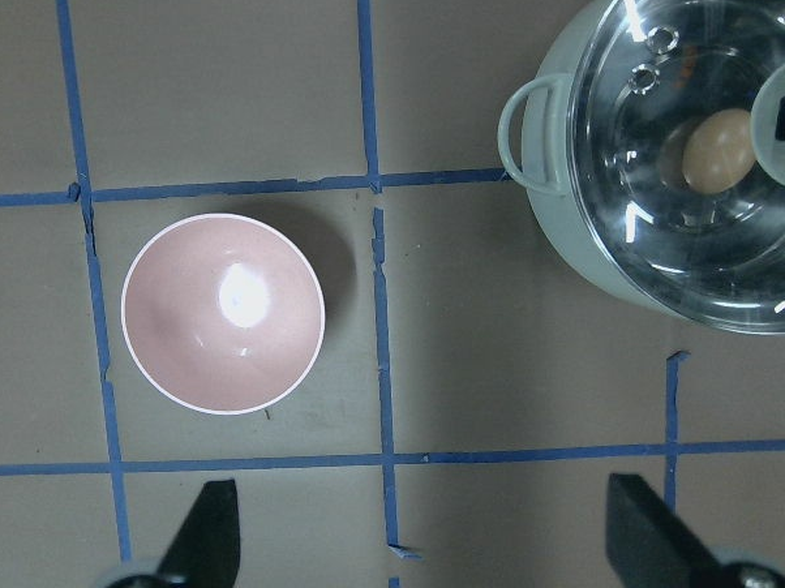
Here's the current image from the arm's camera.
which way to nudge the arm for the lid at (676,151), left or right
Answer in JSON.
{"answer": "right"}
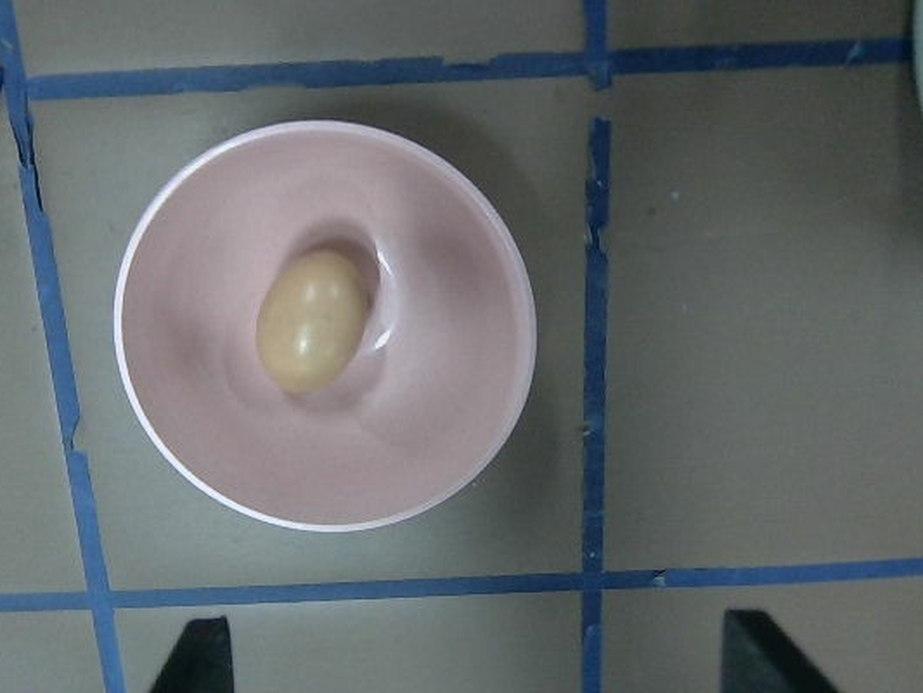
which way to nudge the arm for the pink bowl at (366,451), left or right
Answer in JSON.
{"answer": "left"}
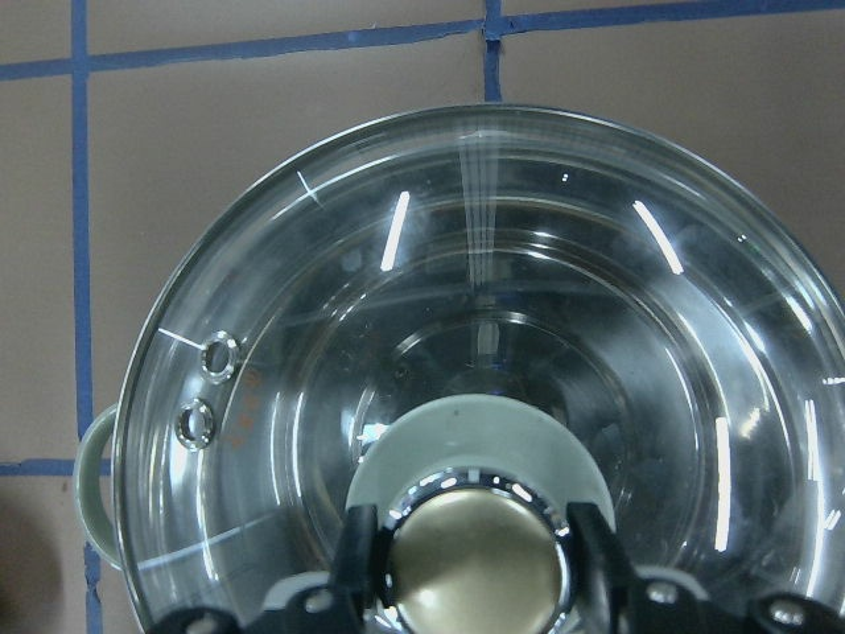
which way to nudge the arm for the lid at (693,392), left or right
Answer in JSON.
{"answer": "right"}
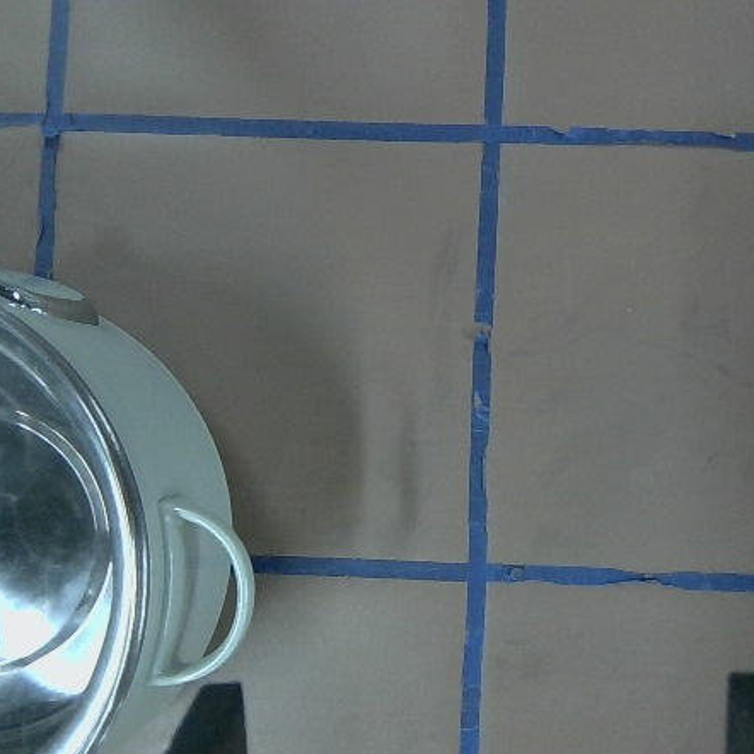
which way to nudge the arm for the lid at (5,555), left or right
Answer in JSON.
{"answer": "left"}
